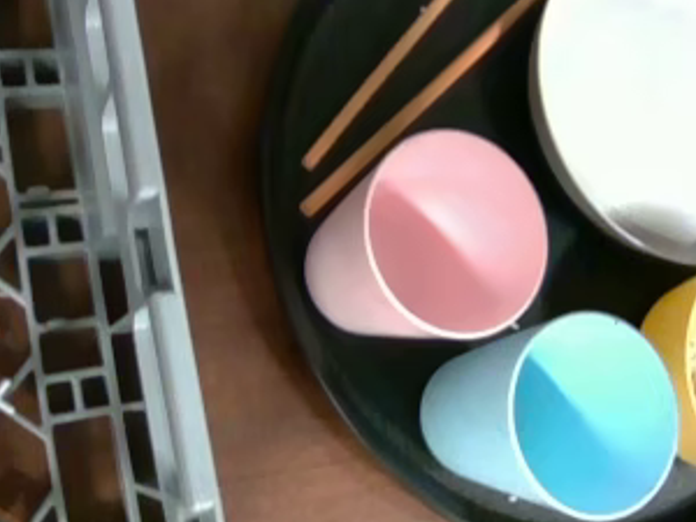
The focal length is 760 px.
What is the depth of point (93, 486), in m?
0.306
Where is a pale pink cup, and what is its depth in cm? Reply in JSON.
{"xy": [425, 267], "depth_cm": 31.9}
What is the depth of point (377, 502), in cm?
34.6
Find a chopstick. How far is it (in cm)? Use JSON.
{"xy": [358, 105], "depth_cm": 36.5}
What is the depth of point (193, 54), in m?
0.352
